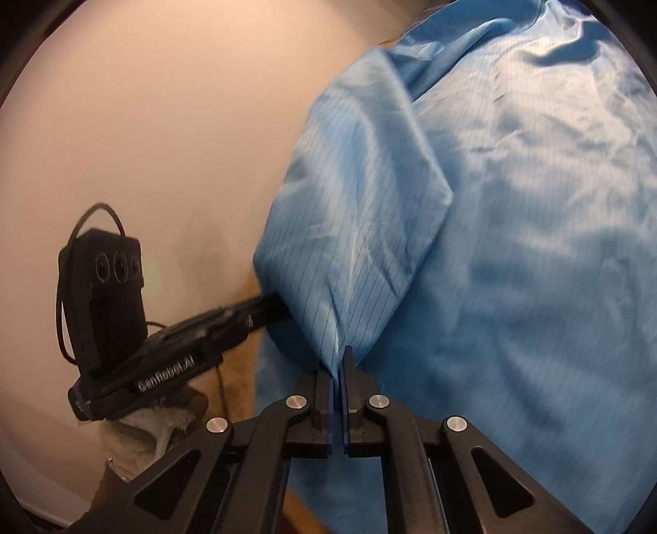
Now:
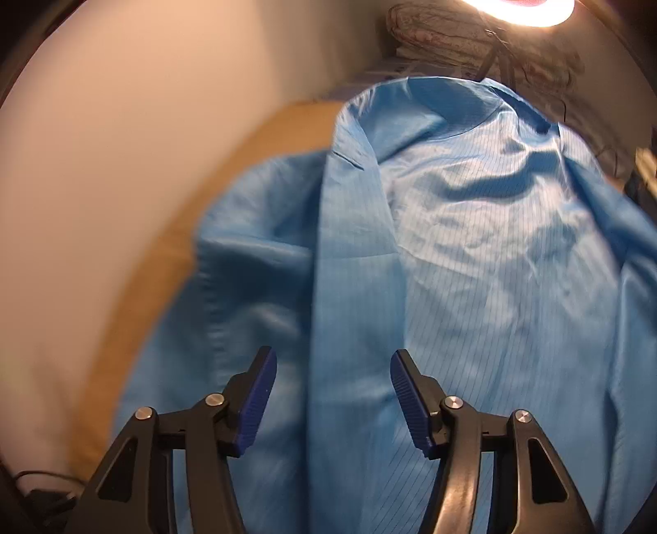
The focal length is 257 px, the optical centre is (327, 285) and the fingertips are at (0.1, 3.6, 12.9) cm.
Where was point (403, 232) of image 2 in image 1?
[517, 93]
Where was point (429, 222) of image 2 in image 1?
[535, 83]
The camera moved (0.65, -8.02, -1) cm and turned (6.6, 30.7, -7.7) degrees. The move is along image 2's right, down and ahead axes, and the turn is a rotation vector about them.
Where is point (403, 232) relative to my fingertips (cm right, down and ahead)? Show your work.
In image 1: (517, 93)
Lens distortion: too large to triangulate
Depth by eye ≈ 20.6 cm
Right of the camera ≈ 6.4 cm
Down from the camera ≈ -4.5 cm
From the fingertips = (right, down, depth) - fingertips = (6.4, -4.5, 20.6) - (0.1, 3.6, 12.9) = (6.3, -8.1, 7.7) cm
Between the fingers? no
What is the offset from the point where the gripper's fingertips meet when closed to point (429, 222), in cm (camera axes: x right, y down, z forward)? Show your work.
In image 1: (535, 83)
Lens distortion: too large to triangulate
Depth by eye ≈ 20.6 cm
Right of the camera ≈ 8.9 cm
Down from the camera ≈ -5.5 cm
From the fingertips = (right, down, depth) - fingertips = (8.9, -5.5, 20.6) - (0.1, 3.6, 12.9) = (8.8, -9.1, 7.7) cm
Between the fingers? no
